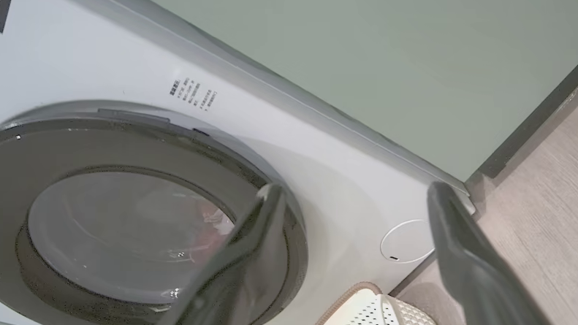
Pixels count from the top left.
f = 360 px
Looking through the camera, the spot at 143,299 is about 70.2 cm away.
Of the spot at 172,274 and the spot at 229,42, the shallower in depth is the spot at 229,42.
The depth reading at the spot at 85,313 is 66.3 cm.
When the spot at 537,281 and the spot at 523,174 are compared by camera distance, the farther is the spot at 523,174.
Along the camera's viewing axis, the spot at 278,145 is 50.7 cm out.
